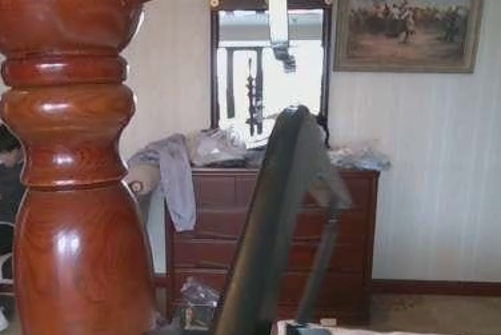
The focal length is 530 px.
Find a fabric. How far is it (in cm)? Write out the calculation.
Position in the image: (168, 152)
Endpoints: (151, 143), (195, 204)
Size in pixels = √((195 − 151)² + (204 − 143)²) = 75 px
True size ≈ 42.7 cm
Depth = focal length × true size ÷ size in pixels = 530 × 42.7 ÷ 75 = 301.7 cm
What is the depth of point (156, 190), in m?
2.898
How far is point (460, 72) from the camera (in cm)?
306.9
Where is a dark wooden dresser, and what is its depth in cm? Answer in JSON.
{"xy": [200, 252], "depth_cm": 298.3}
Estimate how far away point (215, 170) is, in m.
2.867
